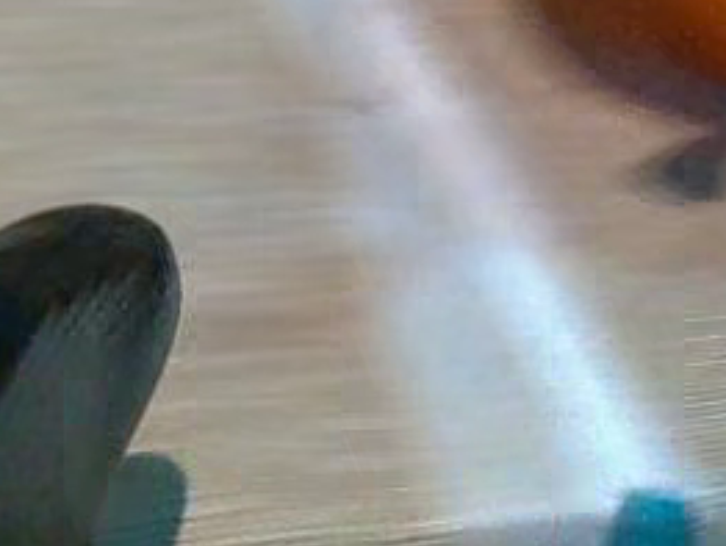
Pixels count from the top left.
Question: How far into the scene is the surface at <248, 273>, counting from the camera?
Answer: It's 21.2 cm away.

Question: How far into the scene is the surface at <649, 361>, counting from the camera?
Answer: 19.8 cm, roughly.

Question: Say the depth of the surface at <350, 464>.
Answer: Maybe 17.2 cm.

Question: Report the point-to-point distance between the surface at <627, 275> and the surface at <683, 292>.
Answer: ~1.1 cm

Question: Depth estimate for the surface at <453, 264>, please.
Answer: Close to 21.9 cm.

Question: is the camera less than 9 cm away from the surface at <627, 275>
(Y/N)
Answer: N

